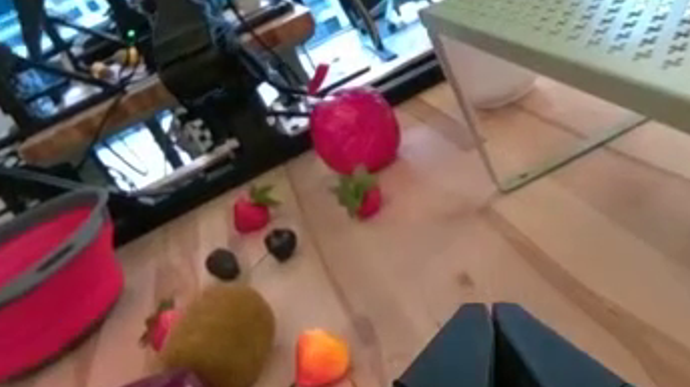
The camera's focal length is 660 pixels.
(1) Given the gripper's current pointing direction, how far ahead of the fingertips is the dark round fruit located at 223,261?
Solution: About 0.373 m.
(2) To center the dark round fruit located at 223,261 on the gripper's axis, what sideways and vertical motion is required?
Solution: Left by 0.180 m, down by 0.151 m.
